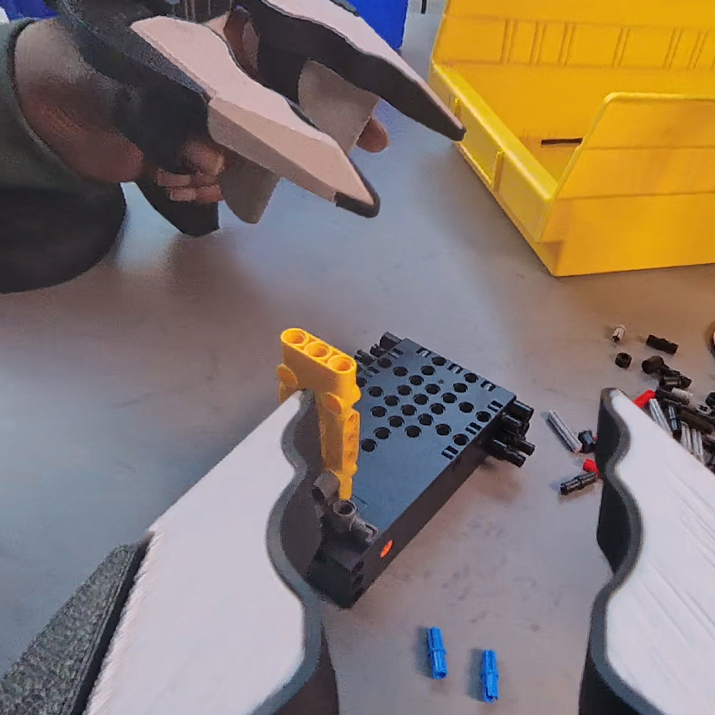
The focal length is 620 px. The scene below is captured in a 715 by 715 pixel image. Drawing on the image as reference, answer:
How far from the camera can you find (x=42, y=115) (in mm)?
309

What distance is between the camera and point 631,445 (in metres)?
0.10

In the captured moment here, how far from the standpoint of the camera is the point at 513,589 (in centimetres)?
20.1

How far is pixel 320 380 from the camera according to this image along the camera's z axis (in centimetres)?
17.2

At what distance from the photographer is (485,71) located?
47.3 cm

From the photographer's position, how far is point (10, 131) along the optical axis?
0.31 metres

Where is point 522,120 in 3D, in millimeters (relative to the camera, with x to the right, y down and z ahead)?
(134, -174, 495)

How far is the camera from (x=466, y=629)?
0.624ft

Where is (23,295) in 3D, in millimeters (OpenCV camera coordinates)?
(-149, -22, 331)

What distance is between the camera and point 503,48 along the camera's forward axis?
0.47 m

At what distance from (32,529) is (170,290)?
0.476 ft

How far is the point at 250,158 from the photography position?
24.9 cm

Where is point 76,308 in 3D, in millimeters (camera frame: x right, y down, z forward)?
(-124, -17, 324)
